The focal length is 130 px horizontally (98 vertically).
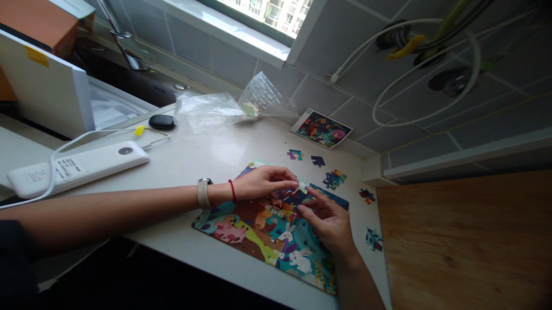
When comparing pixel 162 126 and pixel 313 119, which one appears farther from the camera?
pixel 313 119

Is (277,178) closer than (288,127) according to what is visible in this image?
Yes

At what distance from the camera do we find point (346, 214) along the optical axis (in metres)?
0.245

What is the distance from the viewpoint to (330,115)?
44.5 cm

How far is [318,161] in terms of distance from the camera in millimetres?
449

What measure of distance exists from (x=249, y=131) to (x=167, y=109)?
243mm

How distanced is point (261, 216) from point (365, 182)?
0.379m

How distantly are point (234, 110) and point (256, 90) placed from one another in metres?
0.087

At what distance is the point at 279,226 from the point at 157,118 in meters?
0.448

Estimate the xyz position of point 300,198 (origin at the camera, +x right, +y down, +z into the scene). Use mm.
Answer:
(56, 124, 262)

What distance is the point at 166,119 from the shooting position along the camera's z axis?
34.7cm

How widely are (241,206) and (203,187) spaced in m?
0.113

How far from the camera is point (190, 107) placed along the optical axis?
1.057ft

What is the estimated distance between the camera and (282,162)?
0.398 metres

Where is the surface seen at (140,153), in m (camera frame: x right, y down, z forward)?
(-0.265, 0.006, 0.268)

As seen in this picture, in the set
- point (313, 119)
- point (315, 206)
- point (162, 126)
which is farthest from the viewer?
point (313, 119)

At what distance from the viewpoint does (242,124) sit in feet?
1.452

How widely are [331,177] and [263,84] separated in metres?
0.392

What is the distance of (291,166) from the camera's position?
0.399 metres

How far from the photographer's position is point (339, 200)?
1.229 feet

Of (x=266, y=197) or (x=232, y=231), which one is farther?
(x=266, y=197)

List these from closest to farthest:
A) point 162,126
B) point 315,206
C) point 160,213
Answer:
point 160,213
point 315,206
point 162,126

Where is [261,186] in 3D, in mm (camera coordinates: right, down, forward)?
(-18, 84, 237)
